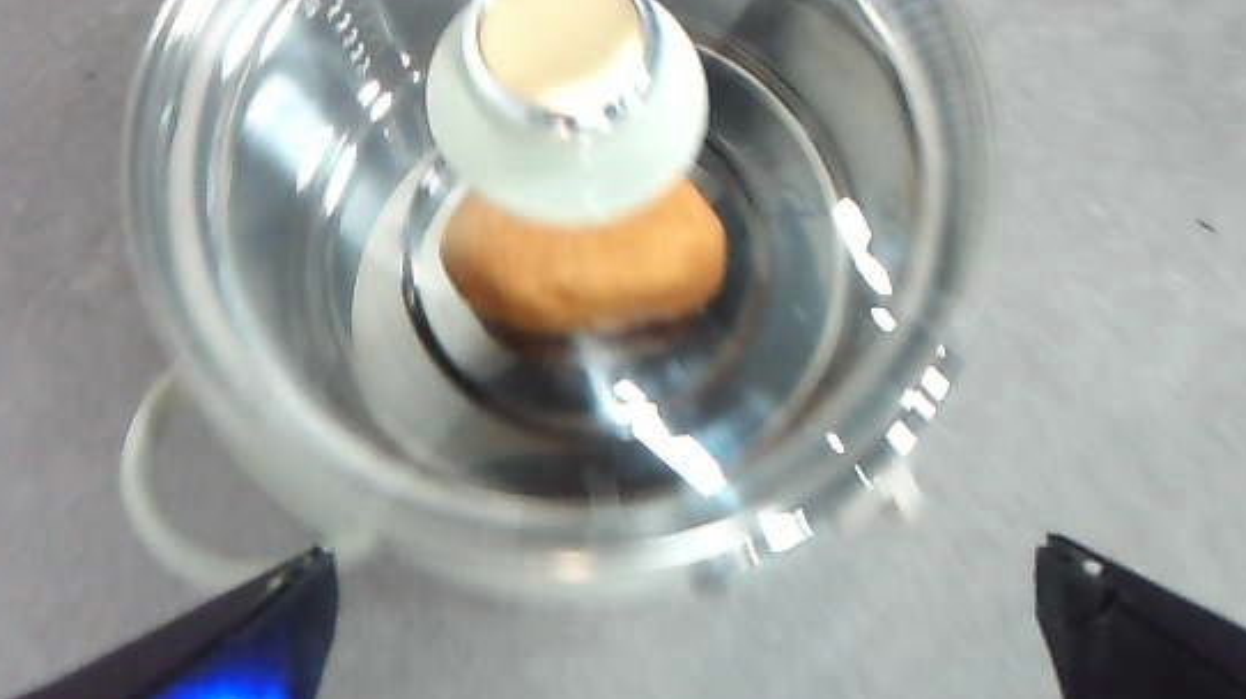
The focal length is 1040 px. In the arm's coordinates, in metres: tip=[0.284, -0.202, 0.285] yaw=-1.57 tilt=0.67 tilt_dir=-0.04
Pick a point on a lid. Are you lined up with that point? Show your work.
Lid: pixel (858, 157)
Where the gripper would land if it went straight down: (667, 657)
Offset right in the image ≈ 0.065 m
Offset up in the image ≈ 0.162 m
Image right, in the arm's axes = (cos(yaw), sin(yaw)) = (cos(-1.57), sin(-1.57)) = (0.001, -1.000)
Image up, in the arm's axes = (-sin(yaw), cos(yaw)) = (1.000, 0.001)
Move = offset right × image right + offset up × image up = 0.065 × (0.001, -1.000) + 0.162 × (1.000, 0.001) = (0.162, -0.065) m
Target = tip + move = (0.284, -0.202) + (0.162, -0.065) = (0.446, -0.267) m
Length of the move = √(0.162² + (-0.065)²) = 0.175 m
Lined up (within 0.02 m)? 0.175 ≥ 0.02, so no
